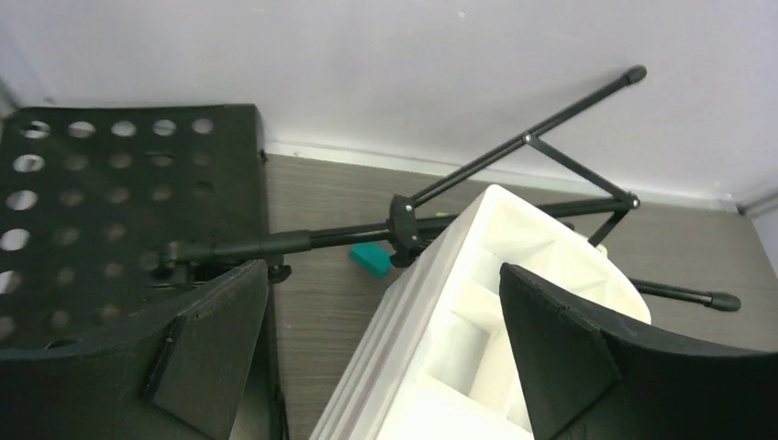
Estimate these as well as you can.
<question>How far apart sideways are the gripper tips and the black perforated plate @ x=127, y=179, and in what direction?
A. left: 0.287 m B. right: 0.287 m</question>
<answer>A. left: 0.287 m</answer>
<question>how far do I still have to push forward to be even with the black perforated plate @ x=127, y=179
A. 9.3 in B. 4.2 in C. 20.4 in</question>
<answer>A. 9.3 in</answer>
